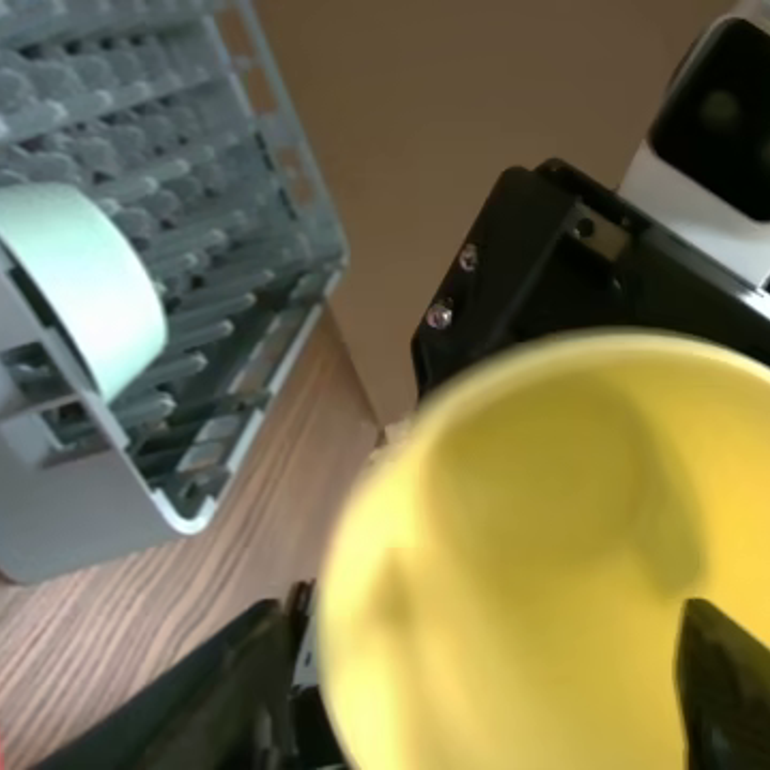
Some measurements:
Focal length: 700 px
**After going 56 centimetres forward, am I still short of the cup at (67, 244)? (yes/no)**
No.

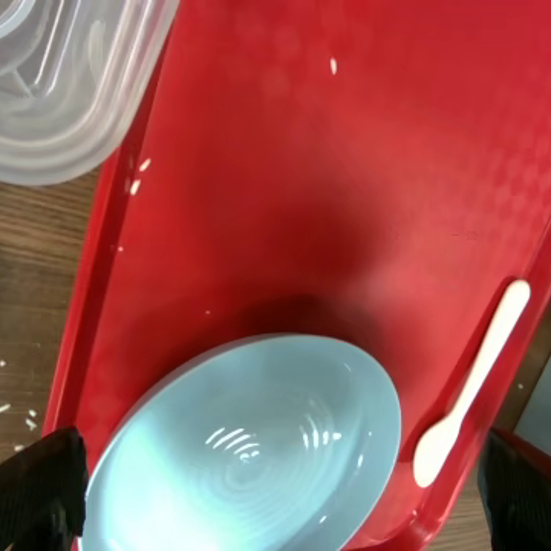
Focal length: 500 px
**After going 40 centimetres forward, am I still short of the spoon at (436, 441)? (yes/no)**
No.

